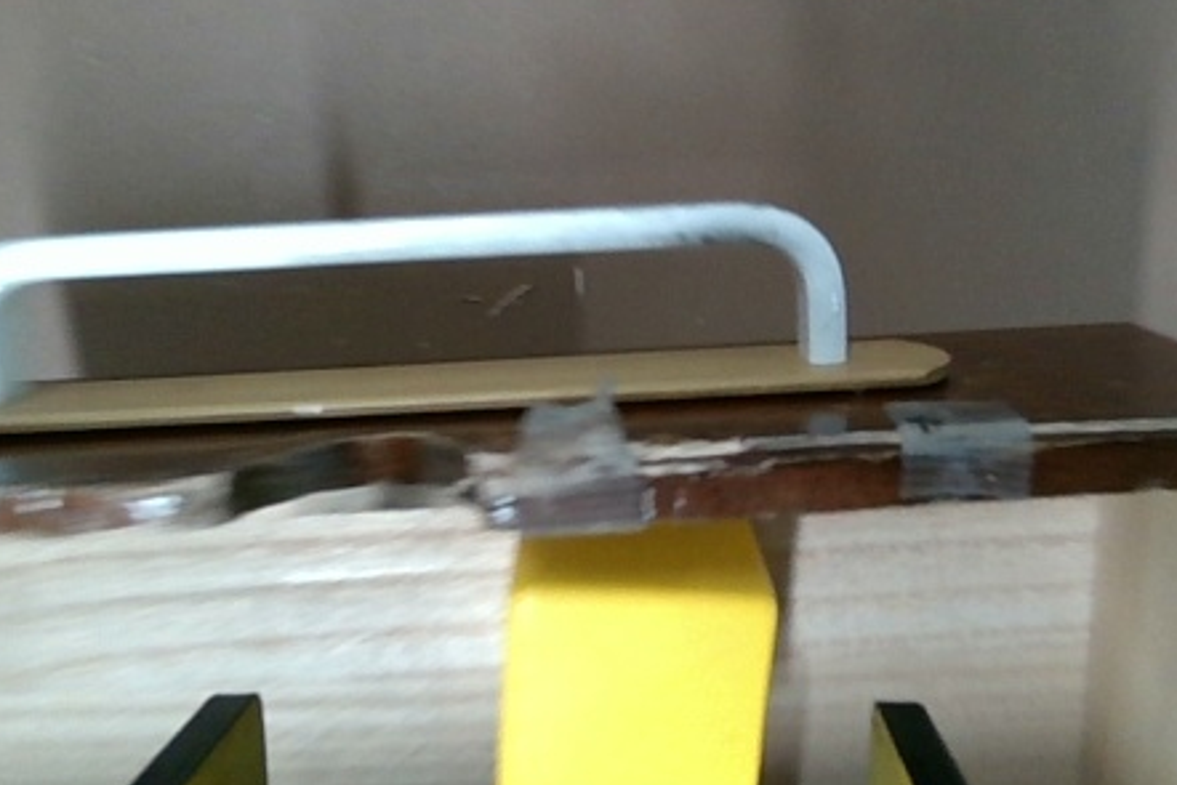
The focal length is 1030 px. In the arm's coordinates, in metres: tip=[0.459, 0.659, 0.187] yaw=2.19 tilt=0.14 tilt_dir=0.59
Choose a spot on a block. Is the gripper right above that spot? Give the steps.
Block: at (632, 674)
Going straight down, the gripper lands at: (583, 669)
Gap right in the picture ≈ 0.009 m
Gap up in the picture ≈ -0.001 m
Picture right, in the arm's axes = (cos(yaw), sin(yaw)) = (cos(2.19), sin(2.19)) = (-0.580, 0.814)
Picture up, in the arm's axes = (-sin(yaw), cos(yaw)) = (-0.814, -0.580)
Move = gap right * picture right + gap up * picture up = 0.009 * (-0.580, 0.814) + (-0.001) * (-0.814, -0.580) = (-0.004, 0.008) m
Target = tip + move = (0.459, 0.659) + (-0.004, 0.008) = (0.455, 0.667) m
Length of the move = sqrt((-0.004)^2 + 0.008^2) = 0.009 m
Lined up (within 0.02 m)? 0.009 < 0.02, so yes
